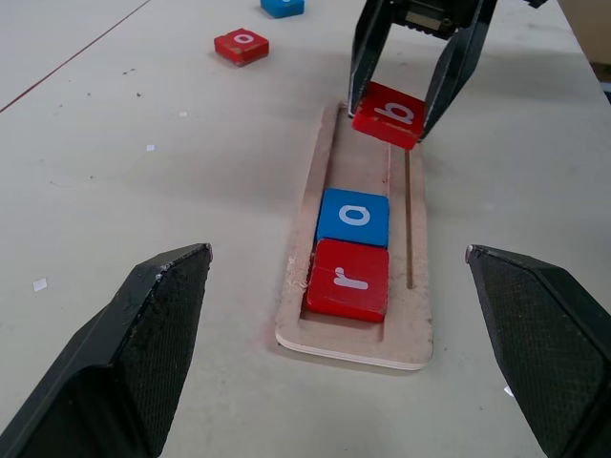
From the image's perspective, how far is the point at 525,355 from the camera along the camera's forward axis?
3.00 inches

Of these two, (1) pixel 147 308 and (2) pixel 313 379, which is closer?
(1) pixel 147 308

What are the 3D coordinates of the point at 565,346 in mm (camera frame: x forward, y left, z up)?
(65, -46, -20)

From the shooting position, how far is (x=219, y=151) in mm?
214

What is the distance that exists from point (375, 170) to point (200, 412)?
14.3 centimetres

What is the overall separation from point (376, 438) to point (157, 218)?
135mm

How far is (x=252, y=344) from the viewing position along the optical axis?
143mm

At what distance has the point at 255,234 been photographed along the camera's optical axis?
178mm

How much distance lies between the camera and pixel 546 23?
360 millimetres

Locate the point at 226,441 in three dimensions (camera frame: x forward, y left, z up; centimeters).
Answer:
(12.0, 2.5, -6.8)

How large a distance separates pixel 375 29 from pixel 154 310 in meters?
0.165

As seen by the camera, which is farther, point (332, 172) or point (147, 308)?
point (332, 172)

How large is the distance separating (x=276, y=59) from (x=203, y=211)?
0.160 meters

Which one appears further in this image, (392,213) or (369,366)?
(392,213)

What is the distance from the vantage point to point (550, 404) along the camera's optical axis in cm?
6.9

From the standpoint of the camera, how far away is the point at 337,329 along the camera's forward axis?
0.475 feet

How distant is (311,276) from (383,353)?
0.133 feet

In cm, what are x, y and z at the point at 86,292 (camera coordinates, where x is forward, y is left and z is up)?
(15.6, 9.2, -2.5)

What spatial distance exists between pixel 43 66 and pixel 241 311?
242 millimetres

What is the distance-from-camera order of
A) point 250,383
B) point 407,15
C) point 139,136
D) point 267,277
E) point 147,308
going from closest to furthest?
point 147,308 < point 250,383 < point 267,277 < point 407,15 < point 139,136

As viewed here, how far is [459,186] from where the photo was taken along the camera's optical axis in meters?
0.203

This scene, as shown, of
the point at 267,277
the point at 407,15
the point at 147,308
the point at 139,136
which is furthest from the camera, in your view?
the point at 139,136

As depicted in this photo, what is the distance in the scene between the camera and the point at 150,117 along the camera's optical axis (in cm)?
23.1
